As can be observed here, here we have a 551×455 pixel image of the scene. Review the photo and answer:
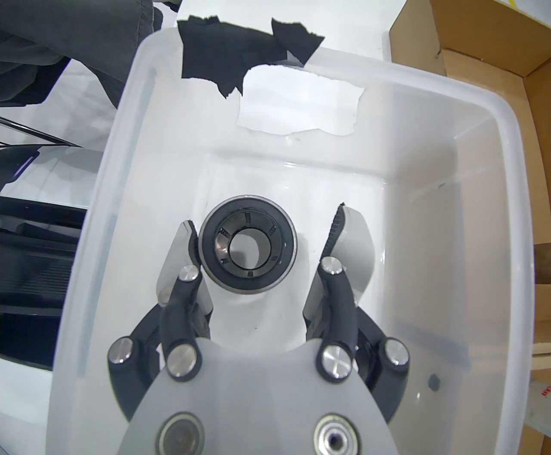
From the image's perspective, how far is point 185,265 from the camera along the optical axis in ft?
0.311

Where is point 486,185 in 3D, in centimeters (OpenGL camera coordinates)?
(11.9, 1.9, -10.4)

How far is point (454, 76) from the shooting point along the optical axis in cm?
21.8

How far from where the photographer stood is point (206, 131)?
0.163 metres

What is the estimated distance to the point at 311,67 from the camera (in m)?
0.100

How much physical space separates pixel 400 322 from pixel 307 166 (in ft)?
0.488

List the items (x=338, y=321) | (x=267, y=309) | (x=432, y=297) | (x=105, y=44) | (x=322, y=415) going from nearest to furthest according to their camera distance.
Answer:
1. (x=322, y=415)
2. (x=338, y=321)
3. (x=432, y=297)
4. (x=267, y=309)
5. (x=105, y=44)

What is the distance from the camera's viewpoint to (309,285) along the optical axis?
0.565ft

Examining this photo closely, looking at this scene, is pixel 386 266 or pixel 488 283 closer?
pixel 488 283

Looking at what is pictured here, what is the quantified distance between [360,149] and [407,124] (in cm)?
3.8

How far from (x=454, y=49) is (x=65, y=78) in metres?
1.298

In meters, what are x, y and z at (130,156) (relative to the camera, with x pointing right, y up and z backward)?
(-0.060, 0.027, -0.088)

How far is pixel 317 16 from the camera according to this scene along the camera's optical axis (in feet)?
0.745

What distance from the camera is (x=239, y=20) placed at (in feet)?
0.722

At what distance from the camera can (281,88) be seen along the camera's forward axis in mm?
114

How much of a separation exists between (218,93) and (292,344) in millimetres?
189

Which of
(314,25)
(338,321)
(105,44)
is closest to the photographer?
(338,321)

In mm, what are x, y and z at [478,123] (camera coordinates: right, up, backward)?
(121, 55, -108)

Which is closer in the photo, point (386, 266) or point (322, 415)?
point (322, 415)

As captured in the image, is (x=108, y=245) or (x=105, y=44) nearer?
(x=108, y=245)

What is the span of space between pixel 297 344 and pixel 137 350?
0.431 ft

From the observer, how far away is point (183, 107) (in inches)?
5.22

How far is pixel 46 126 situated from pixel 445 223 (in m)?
1.239
